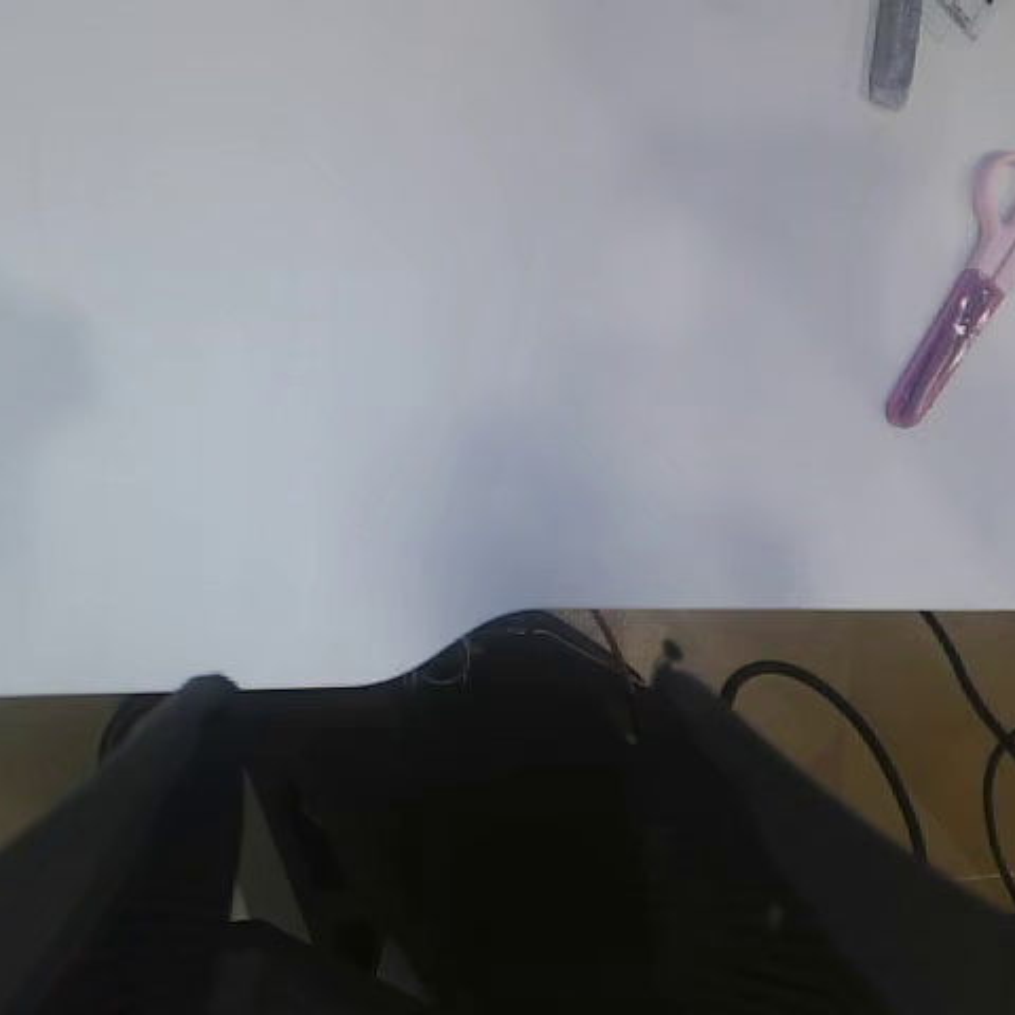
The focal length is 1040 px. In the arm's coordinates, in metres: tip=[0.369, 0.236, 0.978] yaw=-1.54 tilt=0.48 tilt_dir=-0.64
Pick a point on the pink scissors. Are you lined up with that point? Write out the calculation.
Pink scissors: pixel (977, 297)
Going straight down, the gripper lands at: (225, 573)
Gap right in the image ~ 0.288 m
Gap up in the image ~ 0.102 m
Image right, in the arm's axes = (cos(yaw), sin(yaw)) = (cos(-1.54), sin(-1.54)) = (0.031, -1.000)
Image up, in the arm's axes = (-sin(yaw), cos(yaw)) = (1.000, 0.031)
Move = gap right * image right + gap up * image up = 0.288 * (0.031, -1.000) + 0.102 * (1.000, 0.031) = (0.111, -0.285) m
Goal = tip + move = (0.369, 0.236) + (0.111, -0.285) = (0.480, -0.049) m
Distance to move = sqrt(0.111**2 + (-0.285)**2) = 0.306 m
Lined up (within 0.02 m)? 0.306 >= 0.02, so no
